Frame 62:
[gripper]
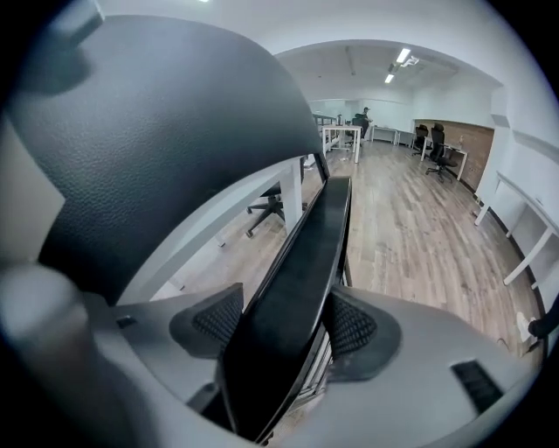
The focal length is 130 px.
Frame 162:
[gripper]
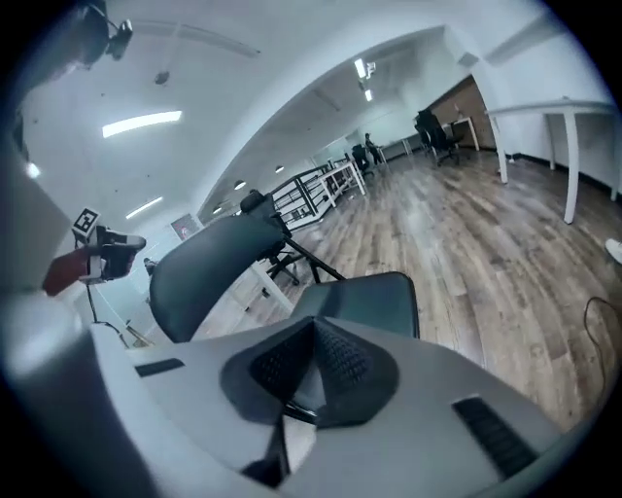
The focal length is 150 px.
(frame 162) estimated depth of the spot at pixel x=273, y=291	0.90 meters.
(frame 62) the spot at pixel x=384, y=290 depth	0.64 meters.
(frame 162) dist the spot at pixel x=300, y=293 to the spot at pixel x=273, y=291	0.41 meters.
